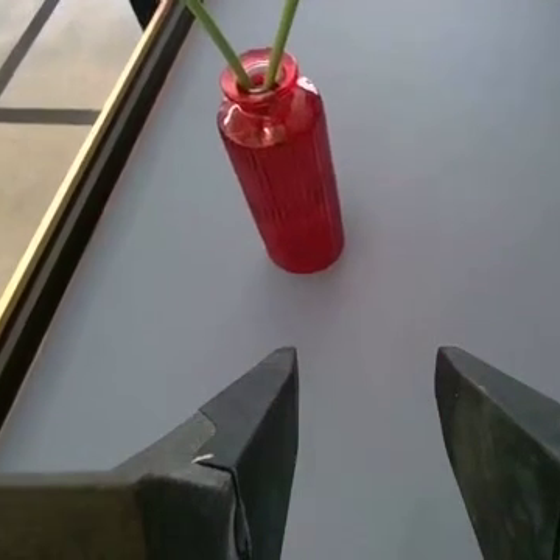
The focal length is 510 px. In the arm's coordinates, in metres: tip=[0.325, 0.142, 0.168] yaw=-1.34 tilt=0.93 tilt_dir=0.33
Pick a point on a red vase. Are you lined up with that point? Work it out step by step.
Red vase: pixel (273, 122)
Going straight down, the gripper lands at: (390, 505)
Error right in the image ≈ -0.038 m
Error up in the image ≈ 0.141 m
Image right, in the arm's axes = (cos(yaw), sin(yaw)) = (cos(-1.34), sin(-1.34)) = (0.229, -0.973)
Image up, in the arm's axes = (-sin(yaw), cos(yaw)) = (0.973, 0.229)
Move = error right * image right + error up * image up = -0.038 * (0.229, -0.973) + 0.141 * (0.973, 0.229) = (0.128, 0.069) m
Goal = tip + move = (0.325, 0.142) + (0.128, 0.069) = (0.453, 0.211) m
Distance to move = sqrt(0.128^2 + 0.069^2) = 0.145 m
Lined up (within 0.02 m)? 0.145 >= 0.02, so no
